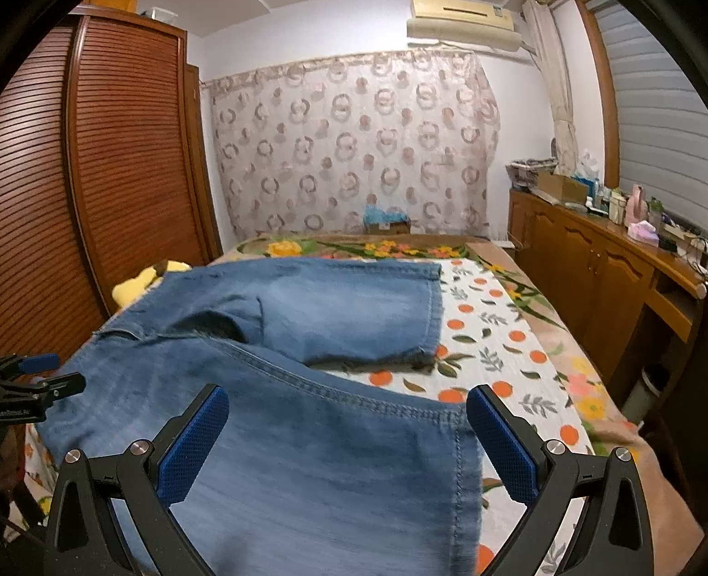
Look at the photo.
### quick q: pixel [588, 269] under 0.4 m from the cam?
no

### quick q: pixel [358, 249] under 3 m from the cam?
yes

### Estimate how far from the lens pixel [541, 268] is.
1.51 m

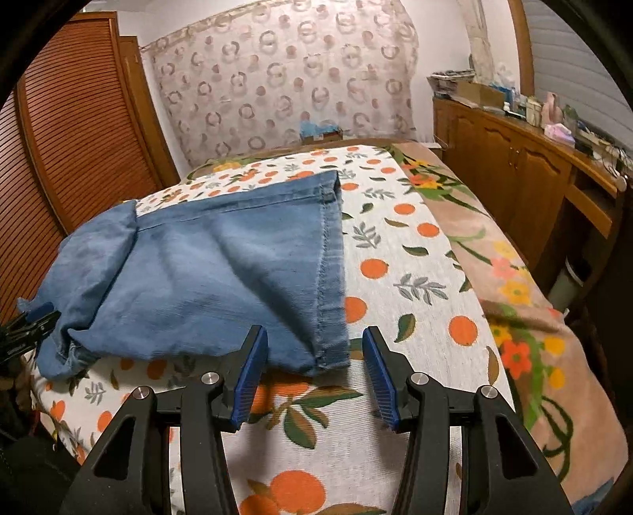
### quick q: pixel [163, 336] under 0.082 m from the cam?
no

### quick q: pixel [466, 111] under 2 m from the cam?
yes

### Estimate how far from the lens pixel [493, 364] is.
0.12 m

